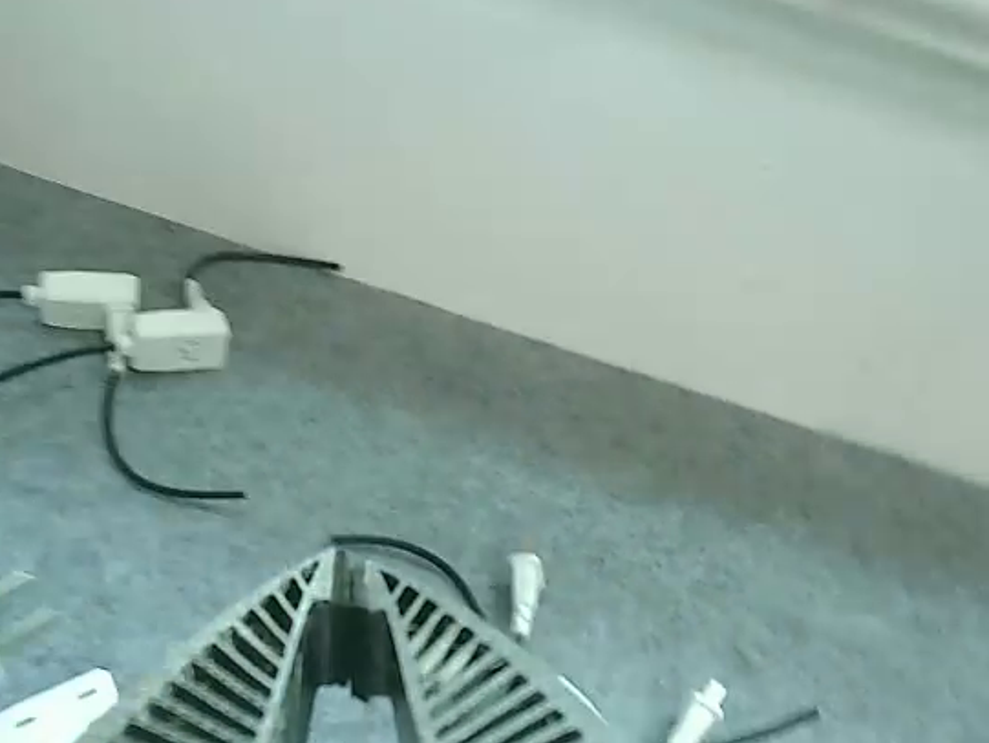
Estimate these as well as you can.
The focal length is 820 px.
Question: What's the actual width across the plug near (72,299)? Give it in centimetres. Leave out the unit.
Answer: 3.3

Question: Along the viewing direction, how far away is the plug near (72,299)? Give it in centimetres. Leave out the unit.
Answer: 47.3

Question: The length of the plug near (72,299) is what? Give it in centimetres. Leave out the unit.
Answer: 6.6

